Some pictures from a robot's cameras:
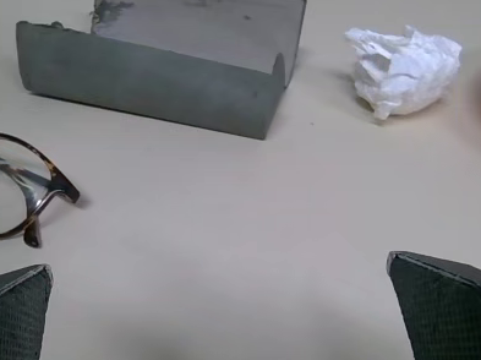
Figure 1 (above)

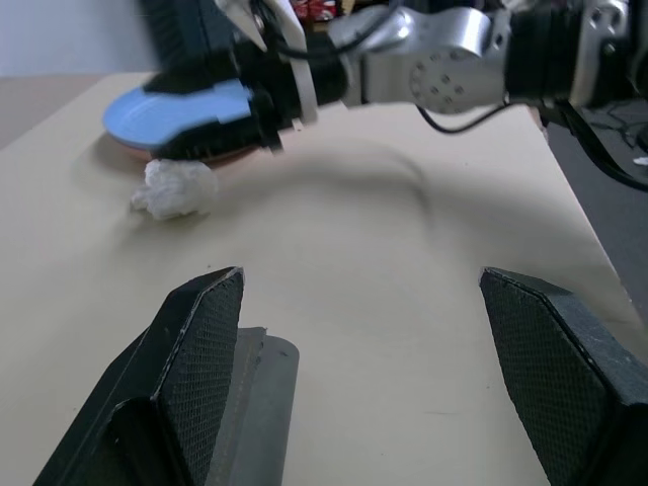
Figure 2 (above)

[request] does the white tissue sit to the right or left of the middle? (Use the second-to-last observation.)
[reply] right
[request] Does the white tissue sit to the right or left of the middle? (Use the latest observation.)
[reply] left
